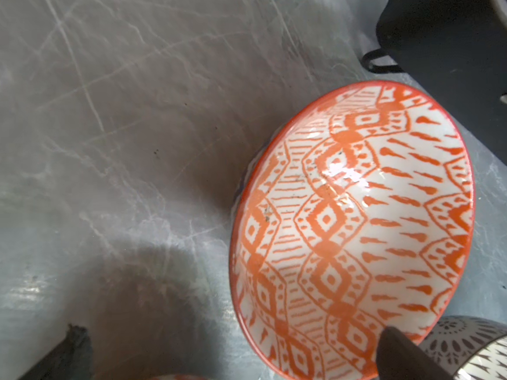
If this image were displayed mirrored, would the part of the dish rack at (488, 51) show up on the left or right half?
left
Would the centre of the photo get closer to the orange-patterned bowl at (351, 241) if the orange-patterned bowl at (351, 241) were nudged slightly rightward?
no
